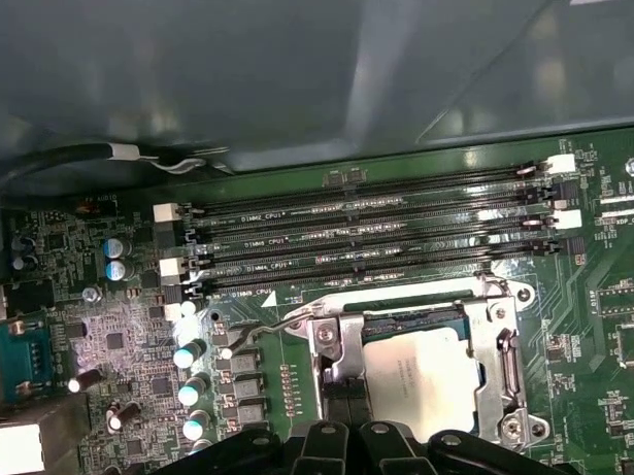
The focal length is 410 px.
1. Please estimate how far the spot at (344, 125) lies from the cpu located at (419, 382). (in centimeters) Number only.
10.3
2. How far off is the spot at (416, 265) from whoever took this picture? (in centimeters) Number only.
16.5
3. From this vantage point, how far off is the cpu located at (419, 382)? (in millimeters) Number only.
160
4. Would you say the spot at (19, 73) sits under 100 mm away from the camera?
yep
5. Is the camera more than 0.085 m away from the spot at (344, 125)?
yep
